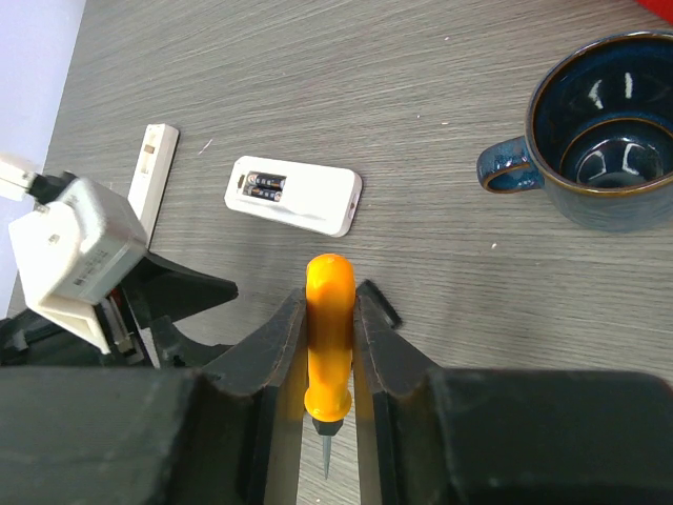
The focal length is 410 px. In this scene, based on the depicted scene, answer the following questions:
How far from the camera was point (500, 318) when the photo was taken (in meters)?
0.23

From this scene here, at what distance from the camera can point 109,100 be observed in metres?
0.57

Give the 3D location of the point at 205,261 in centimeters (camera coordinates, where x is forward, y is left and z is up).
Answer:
(39.0, 12.5, -0.9)

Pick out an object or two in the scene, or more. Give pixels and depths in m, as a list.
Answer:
- orange-handled screwdriver [328,358]: 0.140 m

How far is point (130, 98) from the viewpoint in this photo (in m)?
0.54

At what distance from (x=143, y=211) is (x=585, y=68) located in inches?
16.11

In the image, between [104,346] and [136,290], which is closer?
[104,346]

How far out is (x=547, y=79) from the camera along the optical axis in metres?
0.16

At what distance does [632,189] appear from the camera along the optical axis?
0.14 metres

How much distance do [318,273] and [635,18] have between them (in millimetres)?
236

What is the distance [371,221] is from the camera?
0.29 meters

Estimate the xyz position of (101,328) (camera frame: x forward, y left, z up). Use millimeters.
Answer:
(200, 116, -38)

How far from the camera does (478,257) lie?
247 mm

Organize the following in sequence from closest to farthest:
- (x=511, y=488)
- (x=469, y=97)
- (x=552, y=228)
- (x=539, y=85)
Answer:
1. (x=511, y=488)
2. (x=539, y=85)
3. (x=552, y=228)
4. (x=469, y=97)

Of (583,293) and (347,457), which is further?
(347,457)

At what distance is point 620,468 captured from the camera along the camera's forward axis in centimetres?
2.9

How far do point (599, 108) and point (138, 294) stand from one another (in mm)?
286

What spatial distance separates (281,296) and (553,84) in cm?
23.4
